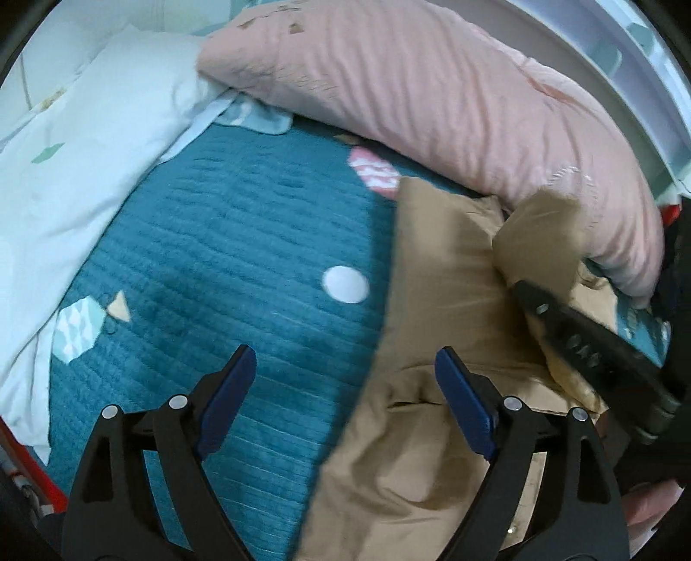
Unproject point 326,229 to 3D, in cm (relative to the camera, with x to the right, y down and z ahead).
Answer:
(-2.0, -5.1, 26.8)

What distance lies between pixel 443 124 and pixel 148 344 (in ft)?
1.252

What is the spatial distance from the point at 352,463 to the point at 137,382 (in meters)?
0.182

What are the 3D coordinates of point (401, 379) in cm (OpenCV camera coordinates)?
(3.8, 6.9, 17.1)

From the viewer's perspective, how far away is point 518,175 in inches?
10.92

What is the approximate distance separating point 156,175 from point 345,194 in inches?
9.54

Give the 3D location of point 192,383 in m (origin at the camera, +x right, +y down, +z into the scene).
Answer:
(-0.121, 0.082, 0.173)

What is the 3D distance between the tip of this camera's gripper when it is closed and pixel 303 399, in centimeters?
8.9

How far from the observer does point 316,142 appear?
1.077 ft

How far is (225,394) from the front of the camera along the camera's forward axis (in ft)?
0.262

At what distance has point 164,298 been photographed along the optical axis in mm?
196

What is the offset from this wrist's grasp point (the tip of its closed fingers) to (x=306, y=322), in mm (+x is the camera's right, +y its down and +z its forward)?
(-33, 1, 90)

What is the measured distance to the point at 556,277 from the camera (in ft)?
0.425

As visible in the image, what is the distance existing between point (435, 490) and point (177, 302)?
0.817ft

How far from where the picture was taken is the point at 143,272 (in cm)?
20.0

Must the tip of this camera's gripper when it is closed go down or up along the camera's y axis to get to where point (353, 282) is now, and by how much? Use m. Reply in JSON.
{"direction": "up", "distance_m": 0.033}

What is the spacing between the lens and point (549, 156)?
0.819 ft

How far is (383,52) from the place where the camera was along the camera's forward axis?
0.738ft

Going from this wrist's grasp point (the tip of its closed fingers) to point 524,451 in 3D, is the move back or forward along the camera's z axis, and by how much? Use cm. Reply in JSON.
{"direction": "back", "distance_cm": 8.2}

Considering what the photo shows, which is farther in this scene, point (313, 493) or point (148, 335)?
point (148, 335)

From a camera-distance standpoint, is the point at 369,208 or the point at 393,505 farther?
the point at 369,208

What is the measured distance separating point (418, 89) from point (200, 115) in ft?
0.983

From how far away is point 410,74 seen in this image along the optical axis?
0.773 feet

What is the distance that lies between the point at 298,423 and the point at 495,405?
155 mm

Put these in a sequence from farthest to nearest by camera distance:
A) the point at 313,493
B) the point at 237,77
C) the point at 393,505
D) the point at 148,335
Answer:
the point at 237,77 > the point at 148,335 > the point at 313,493 > the point at 393,505

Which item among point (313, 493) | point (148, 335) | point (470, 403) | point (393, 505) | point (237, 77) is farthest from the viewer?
point (237, 77)

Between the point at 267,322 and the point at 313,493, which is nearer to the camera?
the point at 313,493
